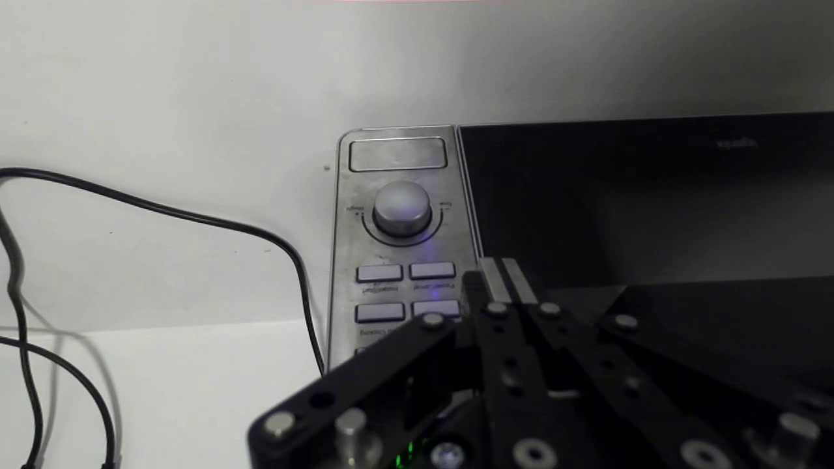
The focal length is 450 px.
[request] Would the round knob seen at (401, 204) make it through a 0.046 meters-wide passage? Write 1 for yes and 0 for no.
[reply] 1
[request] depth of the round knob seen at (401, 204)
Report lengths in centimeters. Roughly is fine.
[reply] The round knob seen at (401, 204) sits about 24 centimeters away.
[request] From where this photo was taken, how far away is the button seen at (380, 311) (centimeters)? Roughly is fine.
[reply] Somewhere near 21 centimeters.
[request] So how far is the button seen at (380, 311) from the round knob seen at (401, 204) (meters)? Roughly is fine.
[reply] Straight line: 0.06 meters.
